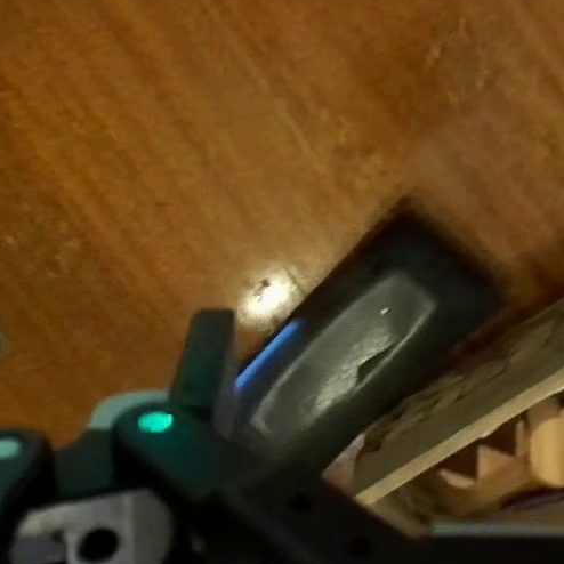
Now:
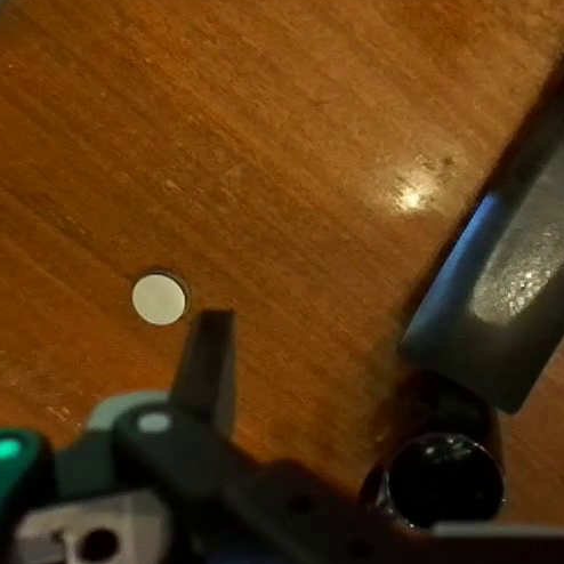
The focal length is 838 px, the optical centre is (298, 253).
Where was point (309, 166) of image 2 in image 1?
[142, 257]
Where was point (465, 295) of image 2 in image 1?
[250, 406]
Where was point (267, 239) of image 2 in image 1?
[88, 312]
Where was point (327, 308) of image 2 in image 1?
[128, 389]
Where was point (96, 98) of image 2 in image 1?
out of view
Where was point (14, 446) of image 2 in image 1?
on the gripper
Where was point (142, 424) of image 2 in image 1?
on the gripper
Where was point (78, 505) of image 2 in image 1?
on the gripper
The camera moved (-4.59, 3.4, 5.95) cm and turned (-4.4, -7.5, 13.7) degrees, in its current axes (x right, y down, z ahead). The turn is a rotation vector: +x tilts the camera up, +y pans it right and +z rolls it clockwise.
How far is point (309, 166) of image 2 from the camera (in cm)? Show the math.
Same point in image 1: (142, 257)
Lens distortion: small
Without the rotation = (142, 257) rotated by (4.4, 7.5, -13.7) degrees = (250, 217)
Parallax in x = 250 - 309 = -59 px
Pixels from centre = 250 - 298 = -48 px
Depth = (focal length * move right - pixels from centre * move ahead) / parallax = (838 * (-4.59) - (-48) * 5.95) / (-59) = (-3846.42 - (-285.6)) / (-59) = -3560.82 / (-59) = 60.4 cm
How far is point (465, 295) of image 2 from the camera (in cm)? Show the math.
Same point in image 1: (250, 406)
Lens distortion: small
Without the rotation = (250, 406) rotated by (4.4, 7.5, -13.7) degrees = (389, 335)
Parallax in x = 389 - 465 = -76 px
Pixels from centre = 389 - 298 = 91 px
Depth = (focal length * move right - pixels from centre * move ahead) / parallax = (838 * (-4.59) - 91 * 5.95) / (-76) = (-3846.42 - 541.45) / (-76) = -4387.87 / (-76) = 57.7 cm
